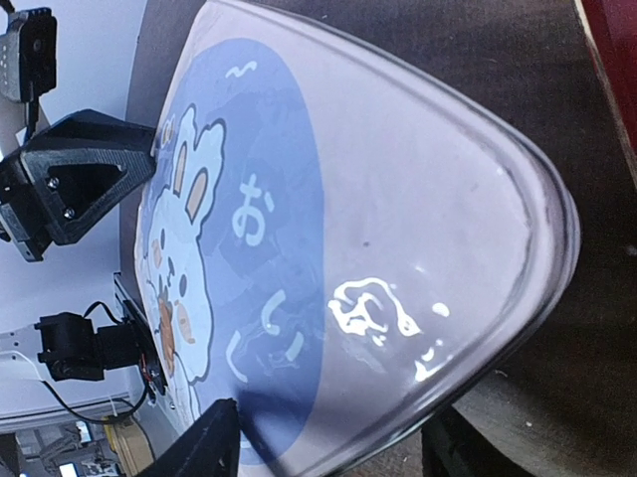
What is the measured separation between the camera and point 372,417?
0.062 m

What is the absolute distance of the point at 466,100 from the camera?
105 millimetres

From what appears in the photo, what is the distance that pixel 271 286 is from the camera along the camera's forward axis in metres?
0.086

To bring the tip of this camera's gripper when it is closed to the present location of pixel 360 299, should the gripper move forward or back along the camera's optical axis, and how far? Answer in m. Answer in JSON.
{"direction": "back", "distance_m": 0.027}

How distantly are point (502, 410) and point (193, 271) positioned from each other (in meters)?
0.126

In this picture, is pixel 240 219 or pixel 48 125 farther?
pixel 48 125

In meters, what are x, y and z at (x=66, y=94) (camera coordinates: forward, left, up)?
(0.439, 0.454, 0.250)

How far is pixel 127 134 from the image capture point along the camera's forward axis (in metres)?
0.173

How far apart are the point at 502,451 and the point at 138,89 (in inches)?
22.46

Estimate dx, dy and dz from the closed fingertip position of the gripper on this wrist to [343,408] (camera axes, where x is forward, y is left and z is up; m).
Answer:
(-0.025, -0.003, 0.017)

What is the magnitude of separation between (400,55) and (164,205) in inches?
4.85

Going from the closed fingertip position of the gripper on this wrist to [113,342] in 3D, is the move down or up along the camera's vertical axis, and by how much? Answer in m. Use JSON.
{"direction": "down", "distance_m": 0.090}

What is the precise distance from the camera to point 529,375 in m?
0.094

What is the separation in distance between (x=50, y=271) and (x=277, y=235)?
639 mm

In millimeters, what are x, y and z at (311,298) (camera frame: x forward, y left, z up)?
(76, 3, -14)

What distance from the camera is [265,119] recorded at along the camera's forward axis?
0.292 ft

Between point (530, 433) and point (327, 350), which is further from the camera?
point (530, 433)

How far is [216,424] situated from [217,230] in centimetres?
6.0

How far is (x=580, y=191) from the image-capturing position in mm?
82

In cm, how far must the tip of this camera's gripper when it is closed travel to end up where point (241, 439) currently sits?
3.2

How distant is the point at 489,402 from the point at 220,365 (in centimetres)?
9.7

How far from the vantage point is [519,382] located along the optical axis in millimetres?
97

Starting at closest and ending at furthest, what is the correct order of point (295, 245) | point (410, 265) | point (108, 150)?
1. point (410, 265)
2. point (295, 245)
3. point (108, 150)

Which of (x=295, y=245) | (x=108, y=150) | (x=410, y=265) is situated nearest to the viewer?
(x=410, y=265)

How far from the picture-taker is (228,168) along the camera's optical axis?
101 millimetres

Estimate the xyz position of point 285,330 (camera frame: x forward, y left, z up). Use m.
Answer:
(0.082, 0.010, -0.023)

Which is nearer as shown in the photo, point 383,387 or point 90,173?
point 383,387
